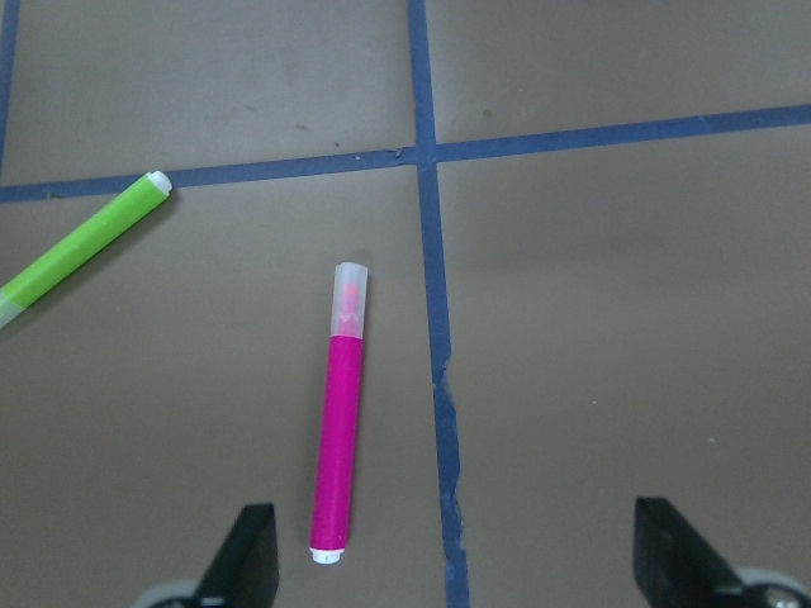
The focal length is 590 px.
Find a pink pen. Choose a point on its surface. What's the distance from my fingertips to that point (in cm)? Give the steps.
Where the fingertips would meet: at (452, 520), depth ≈ 16.0 cm
Pink pen: at (338, 423), depth ≈ 26.3 cm
Forward = object depth - fingertip depth = 26.3 - 16.0 = 10.3 cm
Right of the fingertips ≈ -4.4 cm
Down from the fingertips ≈ -0.5 cm
Total distance = √(forward² + right² + down²) = √(10.3² + (-4.4)² + (-0.5)²) = 11.2 cm
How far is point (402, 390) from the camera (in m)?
0.27
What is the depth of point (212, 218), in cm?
30.4
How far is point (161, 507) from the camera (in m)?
0.27
